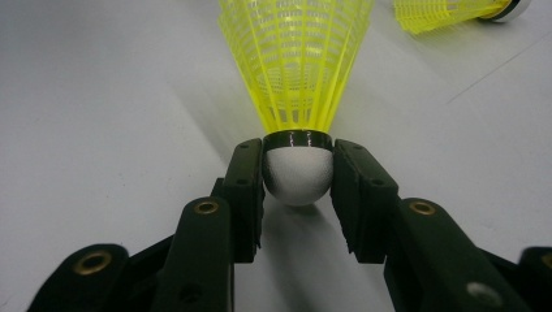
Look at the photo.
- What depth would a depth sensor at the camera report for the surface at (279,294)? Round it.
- Approximately 4 in
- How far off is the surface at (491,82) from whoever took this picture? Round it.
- Approximately 6 in
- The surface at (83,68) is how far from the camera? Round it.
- Approximately 6 in
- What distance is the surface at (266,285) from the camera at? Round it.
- Approximately 4 in
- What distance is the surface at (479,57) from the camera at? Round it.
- Approximately 7 in
